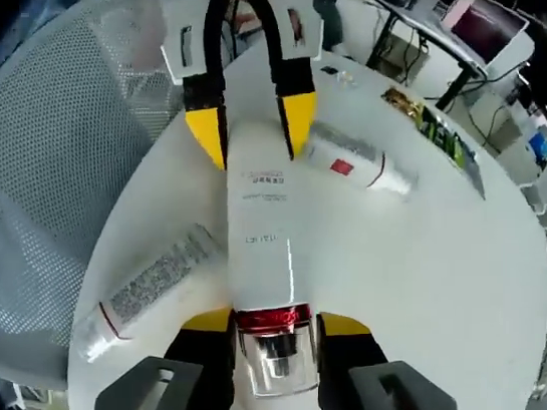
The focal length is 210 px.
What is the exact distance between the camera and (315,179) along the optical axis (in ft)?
0.54

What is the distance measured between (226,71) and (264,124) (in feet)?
0.50

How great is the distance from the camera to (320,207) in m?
0.15

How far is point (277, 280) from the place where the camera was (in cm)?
9.3

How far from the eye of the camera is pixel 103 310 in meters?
0.08

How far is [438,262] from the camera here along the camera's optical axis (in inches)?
5.89

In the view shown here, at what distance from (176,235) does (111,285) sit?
64 mm

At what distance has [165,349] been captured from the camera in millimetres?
99

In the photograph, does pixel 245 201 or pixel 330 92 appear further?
pixel 330 92

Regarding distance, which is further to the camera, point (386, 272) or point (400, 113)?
point (400, 113)

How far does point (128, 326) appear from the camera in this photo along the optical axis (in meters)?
0.08

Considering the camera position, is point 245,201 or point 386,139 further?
point 386,139

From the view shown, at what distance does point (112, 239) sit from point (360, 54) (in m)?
1.69

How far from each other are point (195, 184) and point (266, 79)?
158mm

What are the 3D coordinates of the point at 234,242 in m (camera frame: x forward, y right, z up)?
(0.104, -0.020, -0.018)

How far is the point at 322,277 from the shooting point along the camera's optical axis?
0.437 feet

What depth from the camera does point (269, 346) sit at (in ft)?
0.26

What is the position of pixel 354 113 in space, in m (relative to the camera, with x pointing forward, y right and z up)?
(0.211, 0.091, 0.104)

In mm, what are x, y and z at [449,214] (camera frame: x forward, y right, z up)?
(175, 194, -7)

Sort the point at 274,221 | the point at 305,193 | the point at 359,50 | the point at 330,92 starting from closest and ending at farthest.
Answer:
the point at 274,221 < the point at 305,193 < the point at 330,92 < the point at 359,50

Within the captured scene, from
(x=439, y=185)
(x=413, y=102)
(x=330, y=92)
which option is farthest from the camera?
(x=413, y=102)

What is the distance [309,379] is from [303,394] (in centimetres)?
4.3
